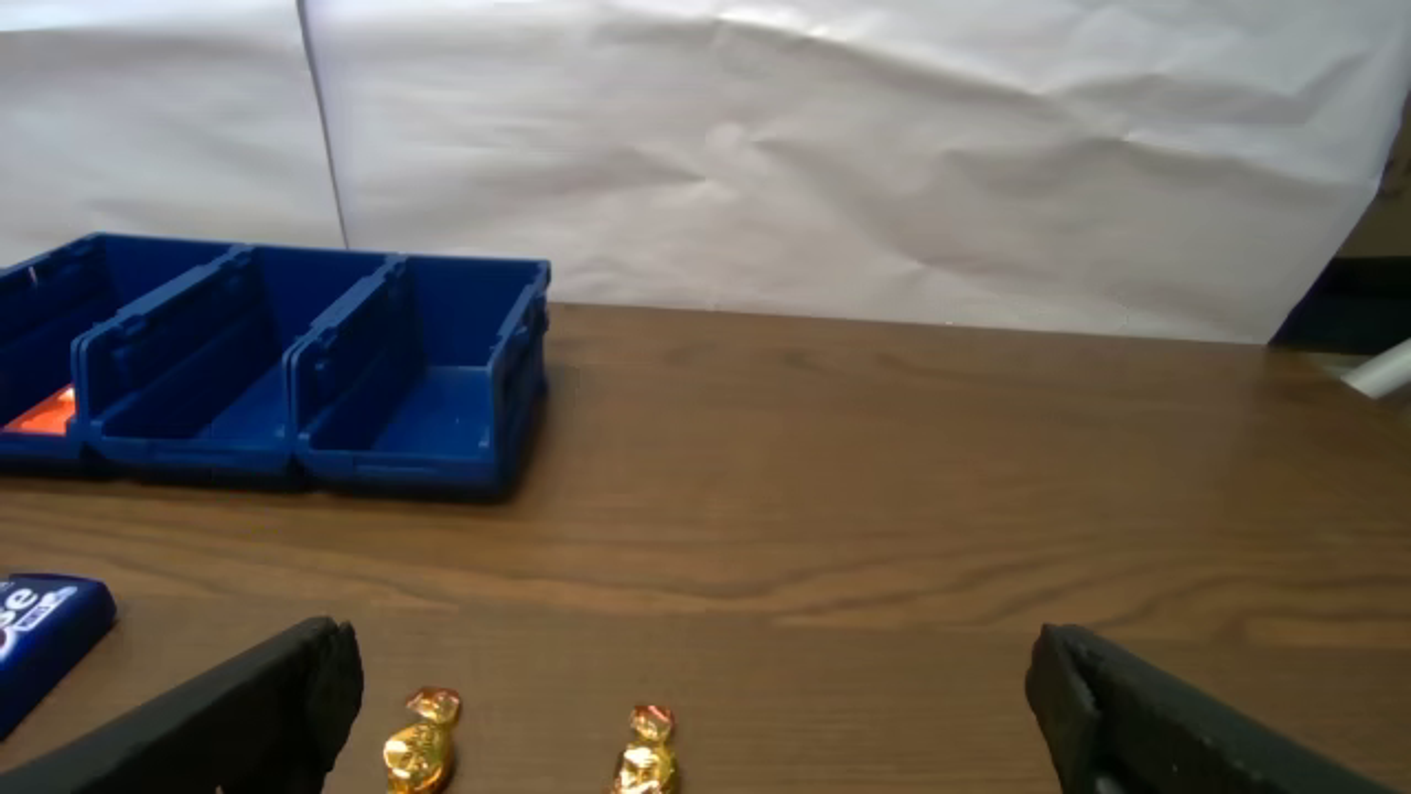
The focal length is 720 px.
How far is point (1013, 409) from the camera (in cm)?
50.5
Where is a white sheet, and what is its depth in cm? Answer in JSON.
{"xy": [1026, 164], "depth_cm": 55.5}
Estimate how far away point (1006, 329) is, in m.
0.627
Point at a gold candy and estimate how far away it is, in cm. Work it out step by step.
Pixel: (419, 750)
Edge pixels: (386, 741), (450, 741)
Size in the image = 450 - 386 = 64 px
True size ≈ 2.1 cm
Depth = focal length * true size / size in the image = 720 * 2.1 / 64 = 23.6 cm
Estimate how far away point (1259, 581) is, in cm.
36.3
